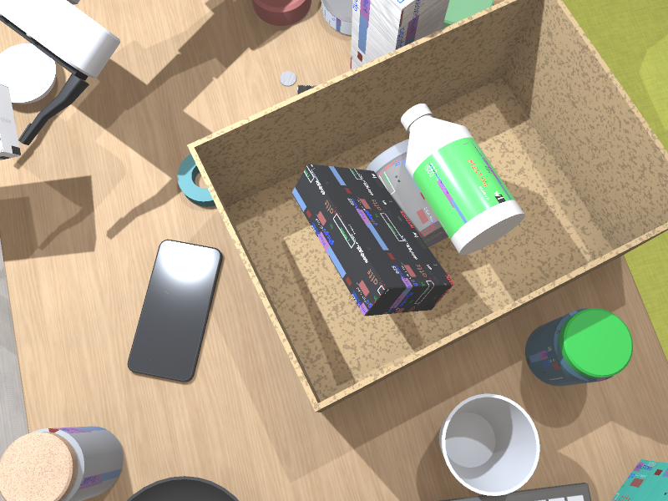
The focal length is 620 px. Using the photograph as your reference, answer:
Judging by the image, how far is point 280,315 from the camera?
686 mm

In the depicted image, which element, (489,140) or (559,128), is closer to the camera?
(559,128)

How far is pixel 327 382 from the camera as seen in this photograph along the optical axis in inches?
26.28

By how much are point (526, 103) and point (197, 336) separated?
0.47m

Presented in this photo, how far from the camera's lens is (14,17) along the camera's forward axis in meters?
0.53

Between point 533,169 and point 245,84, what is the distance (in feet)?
1.19

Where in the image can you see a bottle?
[457,181]

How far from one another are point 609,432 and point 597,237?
21.3 cm

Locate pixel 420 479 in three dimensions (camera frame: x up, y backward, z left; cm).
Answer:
(-23.8, -64.4, -9.0)

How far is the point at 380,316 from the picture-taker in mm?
685

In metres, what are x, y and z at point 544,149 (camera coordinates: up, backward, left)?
(0.120, -0.735, -0.249)

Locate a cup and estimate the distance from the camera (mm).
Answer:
(490, 444), 649 mm

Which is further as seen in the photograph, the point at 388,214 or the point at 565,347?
the point at 388,214

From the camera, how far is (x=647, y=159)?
0.57 metres

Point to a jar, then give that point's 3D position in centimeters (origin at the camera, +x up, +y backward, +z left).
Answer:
(579, 348), at (-8.9, -56.0, -22.2)

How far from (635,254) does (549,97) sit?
814 millimetres

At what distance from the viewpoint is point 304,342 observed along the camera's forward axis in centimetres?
67.8

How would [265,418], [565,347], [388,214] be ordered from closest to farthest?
[565,347], [388,214], [265,418]

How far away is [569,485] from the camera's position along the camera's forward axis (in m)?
0.63

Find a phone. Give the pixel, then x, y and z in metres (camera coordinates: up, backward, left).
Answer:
(175,311), at (-0.067, -0.683, 0.174)

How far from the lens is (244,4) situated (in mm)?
792
